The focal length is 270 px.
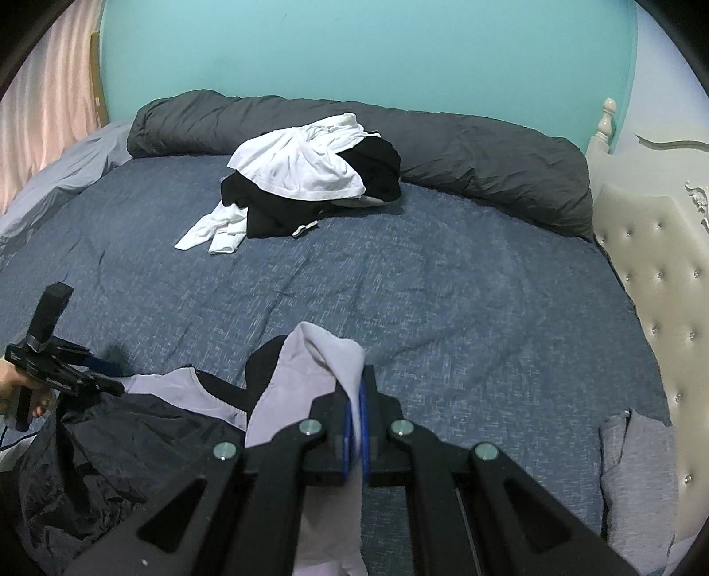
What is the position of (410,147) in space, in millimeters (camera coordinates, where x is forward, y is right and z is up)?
(662, 164, 441)

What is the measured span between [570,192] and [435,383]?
70.8cm

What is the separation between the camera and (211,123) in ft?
2.32

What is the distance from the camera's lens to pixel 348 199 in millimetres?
548

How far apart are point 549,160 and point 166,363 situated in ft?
3.28

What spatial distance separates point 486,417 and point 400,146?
2.289ft

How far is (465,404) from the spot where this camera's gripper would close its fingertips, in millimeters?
250

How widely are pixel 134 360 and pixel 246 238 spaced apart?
0.31 meters

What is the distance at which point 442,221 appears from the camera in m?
0.61

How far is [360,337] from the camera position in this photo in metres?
0.37

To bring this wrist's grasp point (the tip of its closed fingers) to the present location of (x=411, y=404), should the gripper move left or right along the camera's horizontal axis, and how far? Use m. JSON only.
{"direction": "right", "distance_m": 0.070}

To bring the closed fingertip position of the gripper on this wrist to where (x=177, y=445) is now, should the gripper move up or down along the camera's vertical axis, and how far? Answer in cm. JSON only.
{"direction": "down", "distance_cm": 11.4}

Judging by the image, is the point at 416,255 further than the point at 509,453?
Yes

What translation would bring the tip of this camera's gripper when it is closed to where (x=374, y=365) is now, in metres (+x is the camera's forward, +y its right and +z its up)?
(0.213, 0.027, -0.042)

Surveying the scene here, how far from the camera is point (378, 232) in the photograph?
21.52 inches

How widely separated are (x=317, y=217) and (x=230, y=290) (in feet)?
0.85

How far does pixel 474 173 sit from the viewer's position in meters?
0.64

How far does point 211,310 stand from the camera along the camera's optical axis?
14.54 inches

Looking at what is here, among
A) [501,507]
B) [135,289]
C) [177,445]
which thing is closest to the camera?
[501,507]

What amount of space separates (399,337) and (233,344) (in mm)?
228

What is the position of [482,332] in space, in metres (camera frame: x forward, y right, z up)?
(0.392, 0.205, -0.045)

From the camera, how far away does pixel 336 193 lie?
1.723 feet

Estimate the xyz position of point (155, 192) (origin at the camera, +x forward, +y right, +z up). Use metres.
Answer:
(0.612, -0.596, 0.339)

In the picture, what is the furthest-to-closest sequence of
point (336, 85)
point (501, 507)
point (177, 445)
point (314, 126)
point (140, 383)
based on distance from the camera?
point (336, 85) → point (314, 126) → point (140, 383) → point (177, 445) → point (501, 507)

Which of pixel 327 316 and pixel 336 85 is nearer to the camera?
pixel 327 316

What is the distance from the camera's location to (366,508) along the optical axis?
22.6 centimetres

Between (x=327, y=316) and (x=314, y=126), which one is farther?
(x=314, y=126)
